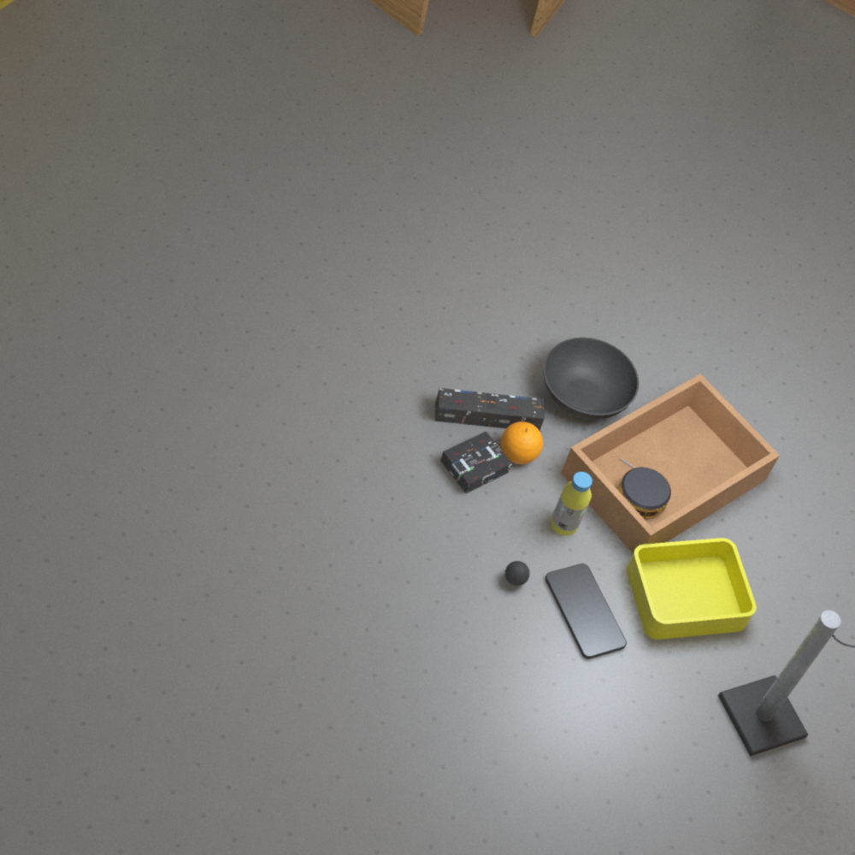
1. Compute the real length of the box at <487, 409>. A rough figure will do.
0.2 metres.
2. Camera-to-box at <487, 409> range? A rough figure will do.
2.9 metres.
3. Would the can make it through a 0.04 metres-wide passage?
Nope.
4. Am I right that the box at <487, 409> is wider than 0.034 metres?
Yep.
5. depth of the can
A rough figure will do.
2.8 metres.
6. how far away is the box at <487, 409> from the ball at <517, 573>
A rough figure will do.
0.3 metres.
